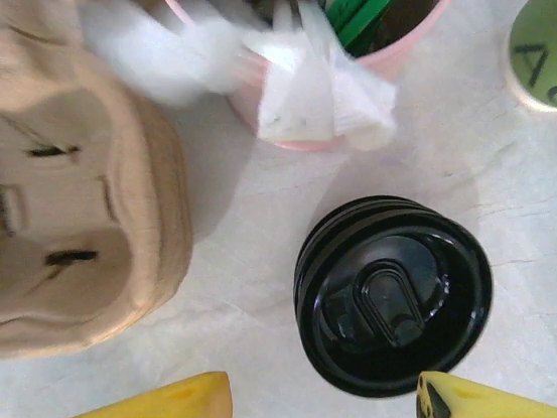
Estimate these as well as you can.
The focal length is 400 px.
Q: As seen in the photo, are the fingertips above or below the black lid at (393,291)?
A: Below.
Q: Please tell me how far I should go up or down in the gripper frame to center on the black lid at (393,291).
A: 3.1cm down.
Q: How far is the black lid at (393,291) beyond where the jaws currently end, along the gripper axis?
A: 9.1cm.
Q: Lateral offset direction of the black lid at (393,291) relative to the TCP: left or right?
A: Right.
